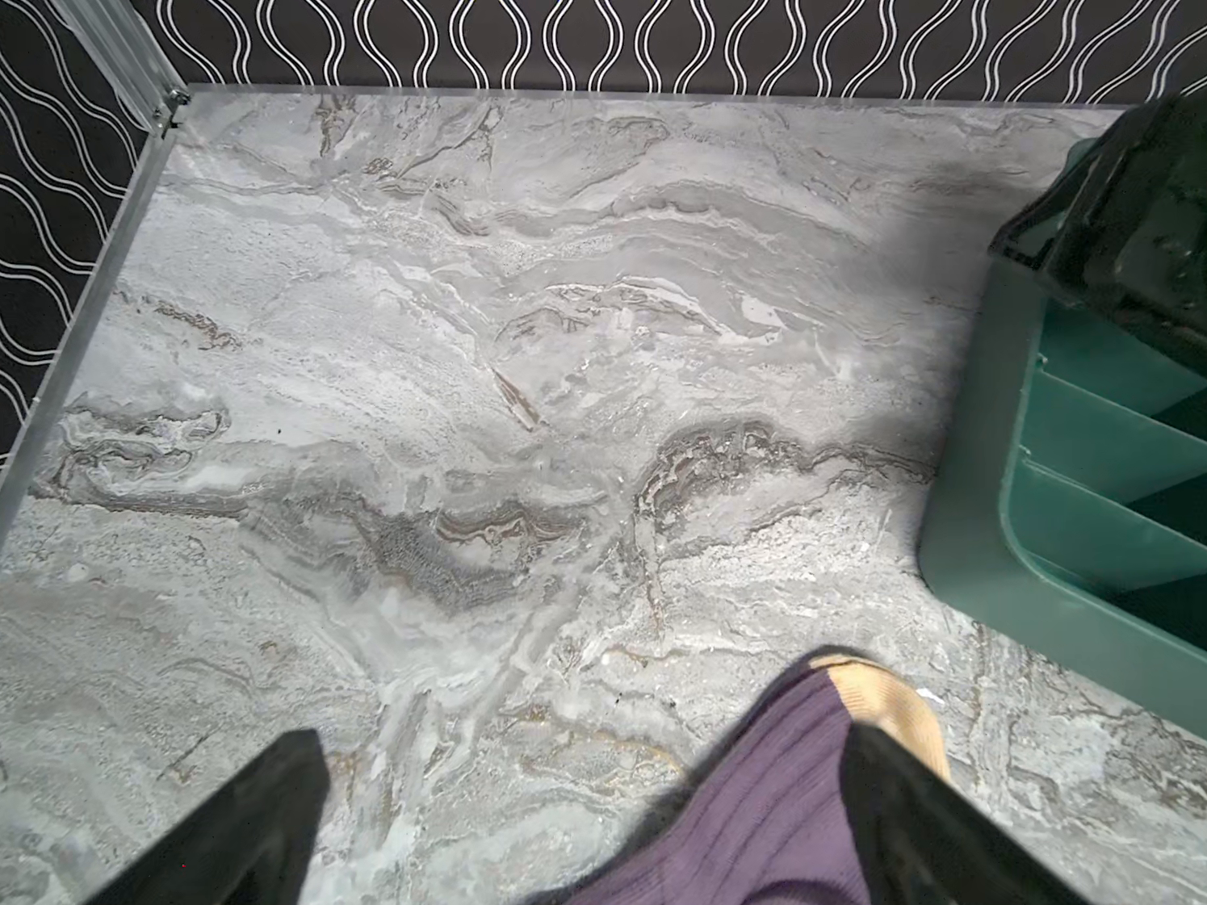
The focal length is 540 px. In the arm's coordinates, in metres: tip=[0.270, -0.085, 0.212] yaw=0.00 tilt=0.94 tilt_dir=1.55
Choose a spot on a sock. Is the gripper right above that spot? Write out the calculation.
Sock: at (747, 893)
Where the gripper would land: (573, 764)
Offset right in the image ≈ 0.083 m
Offset up in the image ≈ -0.052 m
Image right, in the arm's axes = (cos(yaw), sin(yaw)) = (cos(0.00), sin(0.00)) = (1.000, 0.000)
Image up, in the arm's axes = (-sin(yaw), cos(yaw)) = (0.000, 1.000)
Move = offset right × image right + offset up × image up = 0.083 × (1.000, 0.000) + (-0.052) × (0.000, 1.000) = (0.083, -0.052) m
New position = tip + move = (0.270, -0.085) + (0.083, -0.052) = (0.353, -0.137) m
Length of the move = √(0.083² + (-0.052)²) = 0.098 m
Lined up (within 0.02 m)? 0.098 ≥ 0.02, so no
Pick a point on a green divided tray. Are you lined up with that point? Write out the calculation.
Green divided tray: at (1108, 458)
Where the gripper would land: (573, 764)
Offset right in the image ≈ 0.323 m
Offset up in the image ≈ 0.148 m
Image right, in the arm's axes = (cos(yaw), sin(yaw)) = (cos(0.00), sin(0.00)) = (1.000, 0.000)
Image up, in the arm's axes = (-sin(yaw), cos(yaw)) = (0.000, 1.000)
Move = offset right × image right + offset up × image up = 0.323 × (1.000, 0.000) + 0.148 × (0.000, 1.000) = (0.323, 0.148) m
New position = tip + move = (0.270, -0.085) + (0.323, 0.148) = (0.593, 0.063) m
Length of the move = √(0.323² + 0.148²) = 0.355 m
Lined up (within 0.02 m)? 0.355 ≥ 0.02, so no
